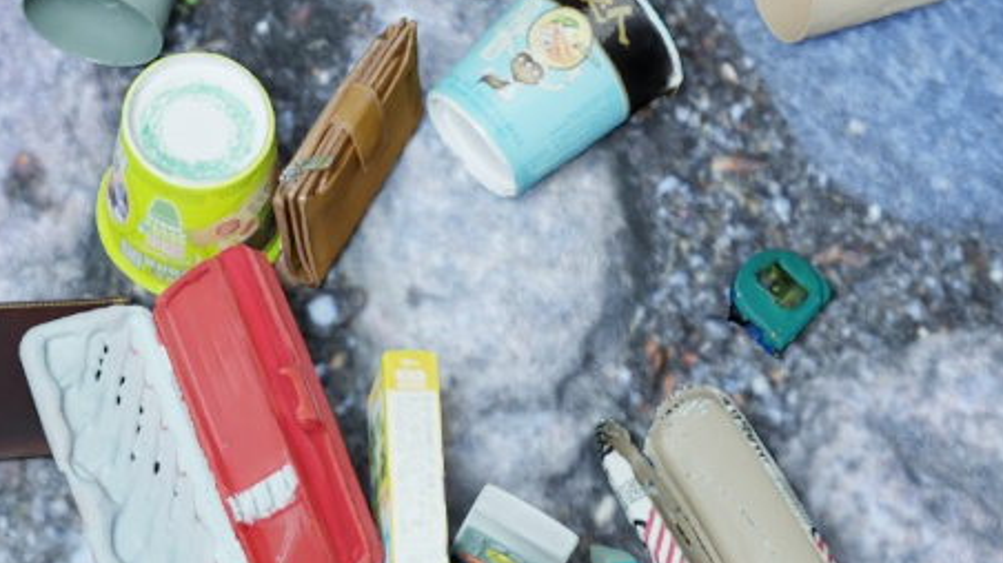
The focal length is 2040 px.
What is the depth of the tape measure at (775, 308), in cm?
120.0
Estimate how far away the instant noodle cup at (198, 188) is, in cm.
112.6
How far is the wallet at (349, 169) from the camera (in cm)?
114.4
